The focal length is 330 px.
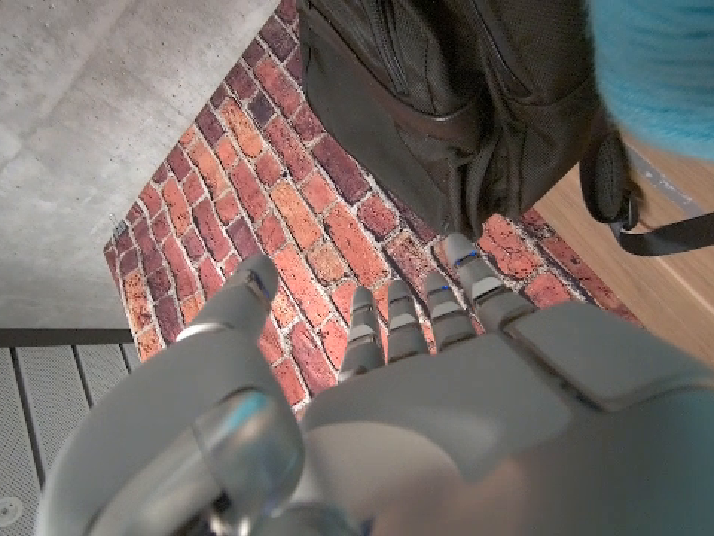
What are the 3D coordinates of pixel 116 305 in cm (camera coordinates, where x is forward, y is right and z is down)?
(148.2, -107.6, 15.8)

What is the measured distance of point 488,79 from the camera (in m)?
0.185

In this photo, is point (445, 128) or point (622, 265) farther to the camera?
point (622, 265)

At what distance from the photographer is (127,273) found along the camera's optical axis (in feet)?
3.046

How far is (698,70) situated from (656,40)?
0.048ft

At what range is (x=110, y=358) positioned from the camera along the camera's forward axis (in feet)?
4.817

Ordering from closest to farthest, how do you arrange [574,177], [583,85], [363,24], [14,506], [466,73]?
[583,85] < [466,73] < [363,24] < [574,177] < [14,506]

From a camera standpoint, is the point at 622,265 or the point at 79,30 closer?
the point at 622,265

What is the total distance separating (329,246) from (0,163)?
906mm

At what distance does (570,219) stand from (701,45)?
433 mm

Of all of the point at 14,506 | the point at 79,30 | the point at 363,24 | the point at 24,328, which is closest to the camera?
the point at 363,24

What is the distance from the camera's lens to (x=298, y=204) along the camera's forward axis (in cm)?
74.1

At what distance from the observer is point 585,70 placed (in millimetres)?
157

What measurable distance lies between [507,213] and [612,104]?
145 mm

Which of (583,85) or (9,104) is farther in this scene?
(9,104)

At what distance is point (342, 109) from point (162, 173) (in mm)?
817

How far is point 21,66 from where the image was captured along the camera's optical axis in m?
0.763

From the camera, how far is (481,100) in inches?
8.16

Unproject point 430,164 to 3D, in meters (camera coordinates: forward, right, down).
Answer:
(0.297, 0.066, -0.084)

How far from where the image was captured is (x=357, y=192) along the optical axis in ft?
2.259

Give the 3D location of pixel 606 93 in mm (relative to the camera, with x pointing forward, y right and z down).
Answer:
(138, 102, -66)

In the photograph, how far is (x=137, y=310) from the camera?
0.858 m

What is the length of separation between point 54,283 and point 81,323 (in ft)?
0.984
